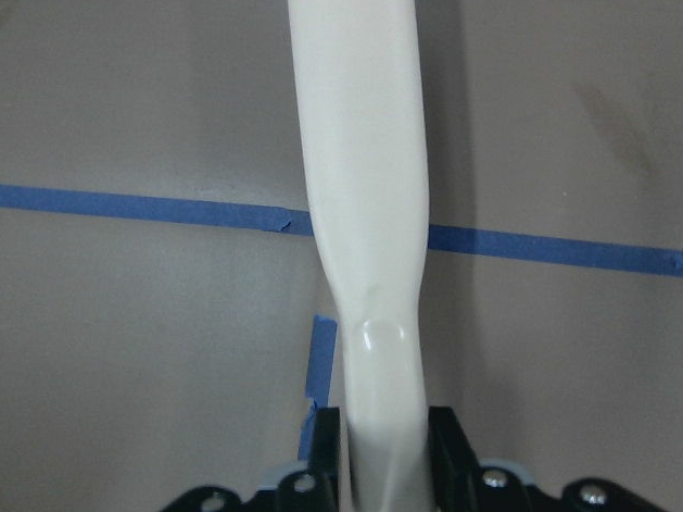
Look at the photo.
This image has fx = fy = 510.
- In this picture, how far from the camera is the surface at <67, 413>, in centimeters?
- 21.3 cm
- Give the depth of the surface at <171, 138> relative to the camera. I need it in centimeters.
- 21.0 cm
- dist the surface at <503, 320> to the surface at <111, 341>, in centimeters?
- 15.9 cm
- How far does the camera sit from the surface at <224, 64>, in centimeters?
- 20.8 cm
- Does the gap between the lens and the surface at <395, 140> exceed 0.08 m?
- yep
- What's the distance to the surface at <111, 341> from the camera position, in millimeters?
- 211 mm
